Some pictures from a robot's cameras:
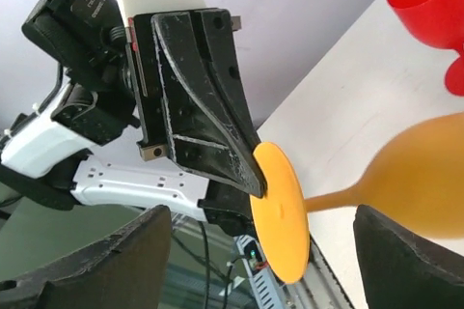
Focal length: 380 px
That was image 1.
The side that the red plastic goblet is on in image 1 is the right.
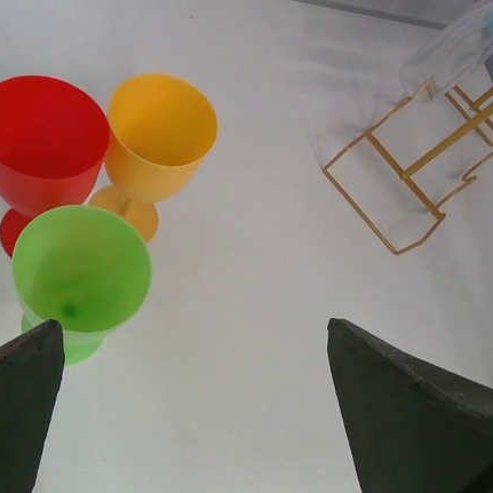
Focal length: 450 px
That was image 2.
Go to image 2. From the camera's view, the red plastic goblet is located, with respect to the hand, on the left.
